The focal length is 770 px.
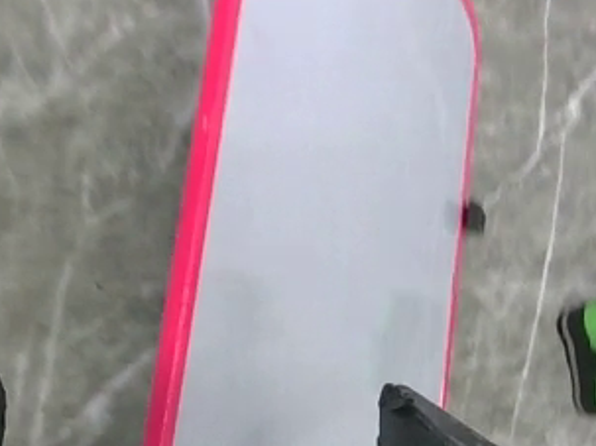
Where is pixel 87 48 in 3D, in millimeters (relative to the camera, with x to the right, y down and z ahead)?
(-109, -90, 398)

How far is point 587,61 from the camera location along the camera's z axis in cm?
56.5

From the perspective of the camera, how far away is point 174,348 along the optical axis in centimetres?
18.6

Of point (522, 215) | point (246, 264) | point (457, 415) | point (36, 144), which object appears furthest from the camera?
point (522, 215)

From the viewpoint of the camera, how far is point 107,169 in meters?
0.390

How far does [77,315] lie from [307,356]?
15.6 cm

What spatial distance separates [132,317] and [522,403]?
0.832ft

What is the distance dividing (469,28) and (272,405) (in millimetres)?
297

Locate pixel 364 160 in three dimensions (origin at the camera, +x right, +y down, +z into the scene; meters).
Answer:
(0.025, -0.024, 0.306)

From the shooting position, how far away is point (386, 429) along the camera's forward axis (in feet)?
0.461

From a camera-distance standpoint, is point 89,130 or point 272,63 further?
point 89,130

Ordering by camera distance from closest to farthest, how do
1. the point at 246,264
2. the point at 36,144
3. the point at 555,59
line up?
the point at 246,264, the point at 36,144, the point at 555,59

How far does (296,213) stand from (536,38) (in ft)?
1.172

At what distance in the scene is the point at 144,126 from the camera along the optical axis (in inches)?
15.91

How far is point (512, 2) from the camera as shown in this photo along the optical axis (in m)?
0.543

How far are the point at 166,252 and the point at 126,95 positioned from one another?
0.277ft

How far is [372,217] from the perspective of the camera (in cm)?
31.8

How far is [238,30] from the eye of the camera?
212mm

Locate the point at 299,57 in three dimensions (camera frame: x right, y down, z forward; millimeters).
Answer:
(0, -51, 249)

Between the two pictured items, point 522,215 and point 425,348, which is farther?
point 522,215

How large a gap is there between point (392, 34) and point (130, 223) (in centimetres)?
15.6

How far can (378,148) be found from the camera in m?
0.320
